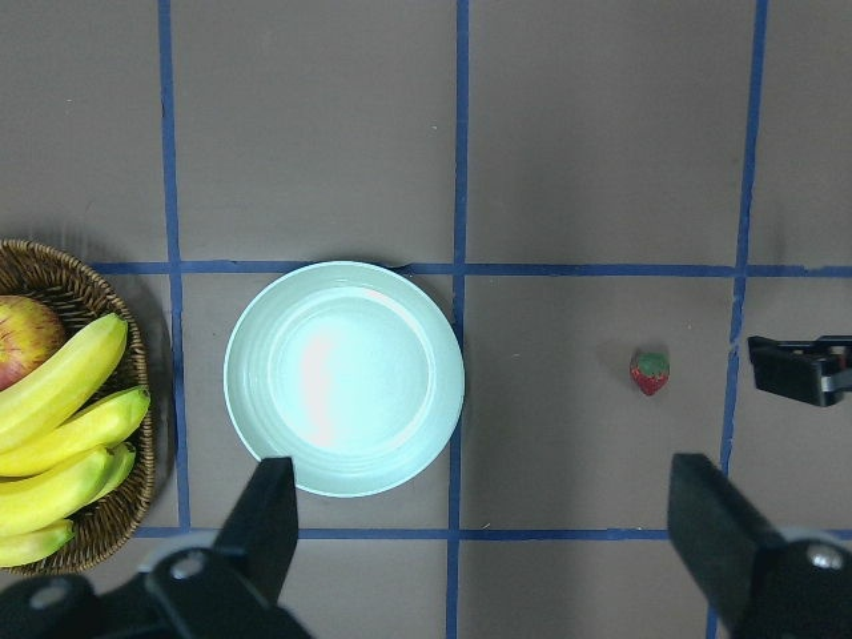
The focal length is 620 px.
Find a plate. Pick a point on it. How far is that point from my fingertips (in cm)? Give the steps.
Where the fingertips would meet: pixel (481, 468), depth ≈ 15.9 cm
Plate: pixel (342, 376), depth ≈ 52.7 cm
Ahead = object depth - fingertip depth = 52.7 - 15.9 = 36.8 cm
Right of the fingertips ≈ -9.1 cm
Down from the fingertips ≈ 1.1 cm
Straight-line distance = √(ahead² + right² + down²) = √(36.8² + (-9.1)² + 1.1²) = 37.9 cm
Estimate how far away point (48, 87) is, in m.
0.499
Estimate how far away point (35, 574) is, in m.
0.525
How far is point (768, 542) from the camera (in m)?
0.108
